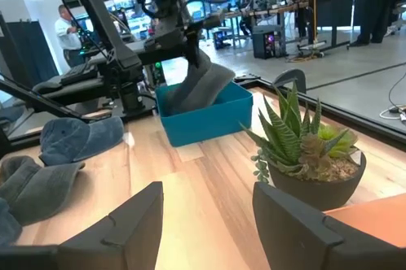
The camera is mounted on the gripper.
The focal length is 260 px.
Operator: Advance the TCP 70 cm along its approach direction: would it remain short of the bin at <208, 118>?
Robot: no
